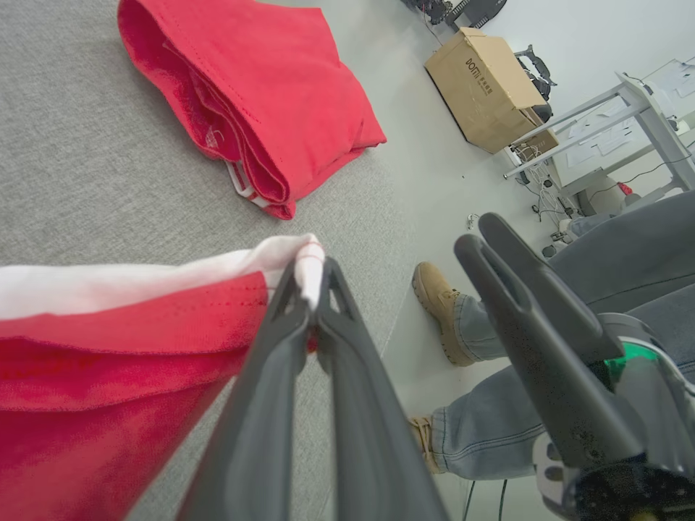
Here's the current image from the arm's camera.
**Question:** How much distance separates the camera from the surface at 272,193? A rough figure will do.
**Answer:** about 8 in

**Question:** Which one is farther, camera-wise: the surface at 305,173 or the surface at 350,113?
**Answer:** the surface at 350,113

**Question:** Judging by depth only, is the surface at 99,83 nearer to the viewer than the surface at 688,32?
**Answer:** yes

**Question:** The surface at 537,286: less than 10 in from camera?
**Answer:** yes

**Question:** does the camera sit more than 5 in from the surface at 315,184
**Answer:** yes

